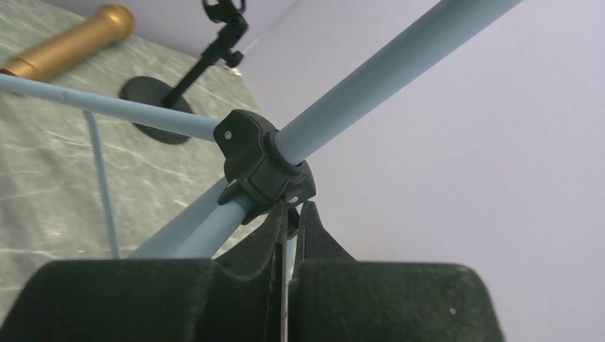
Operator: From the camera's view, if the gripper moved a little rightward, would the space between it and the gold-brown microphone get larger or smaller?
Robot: larger
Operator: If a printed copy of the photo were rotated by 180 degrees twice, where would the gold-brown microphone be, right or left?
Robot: left
